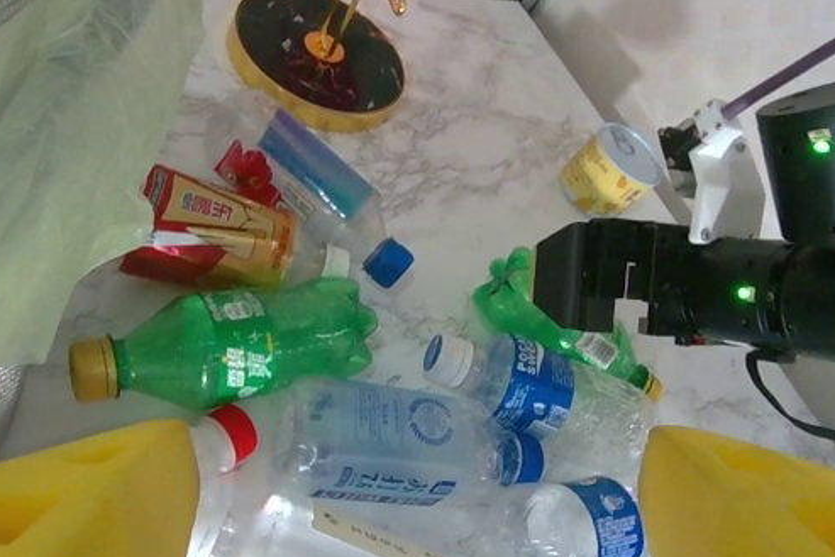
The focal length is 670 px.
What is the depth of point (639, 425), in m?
0.459
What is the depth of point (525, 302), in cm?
45.5
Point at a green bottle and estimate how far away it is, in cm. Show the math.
Pixel: (217, 347)
Edge pixels: (71, 382), (373, 311)
Apparent size = sqrt((373 - 71)^2 + (382 - 311)^2) = 310 px
Physical size ≈ 16.2 cm
Depth = focal length * physical size / apparent size = 670 * 16.2 / 310 = 35.0 cm
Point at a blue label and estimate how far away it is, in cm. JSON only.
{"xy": [615, 517], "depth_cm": 38.4}
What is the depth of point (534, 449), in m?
0.405
